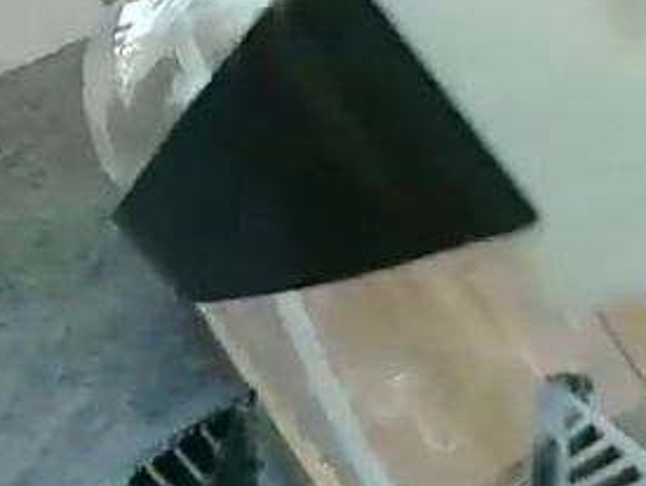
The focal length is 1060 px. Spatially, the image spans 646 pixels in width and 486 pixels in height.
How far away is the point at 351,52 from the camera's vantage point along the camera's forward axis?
3.12 inches

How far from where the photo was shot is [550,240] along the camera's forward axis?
8.3 cm

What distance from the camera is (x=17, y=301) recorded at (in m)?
0.369

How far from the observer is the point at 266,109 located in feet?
0.289

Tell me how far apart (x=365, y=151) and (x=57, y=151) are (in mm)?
365

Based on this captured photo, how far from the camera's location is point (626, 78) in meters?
0.071

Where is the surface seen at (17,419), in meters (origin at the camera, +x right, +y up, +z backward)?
(-0.096, -0.055, -0.328)

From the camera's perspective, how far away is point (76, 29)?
0.493 meters

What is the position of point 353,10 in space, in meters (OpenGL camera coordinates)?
(0.002, 0.017, -0.077)

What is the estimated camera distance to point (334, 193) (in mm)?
90

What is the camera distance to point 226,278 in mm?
107

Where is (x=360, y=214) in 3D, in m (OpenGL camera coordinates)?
(0.003, 0.002, -0.089)

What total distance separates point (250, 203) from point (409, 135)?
0.068ft

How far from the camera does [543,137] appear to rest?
7.7 centimetres

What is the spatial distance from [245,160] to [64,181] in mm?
336
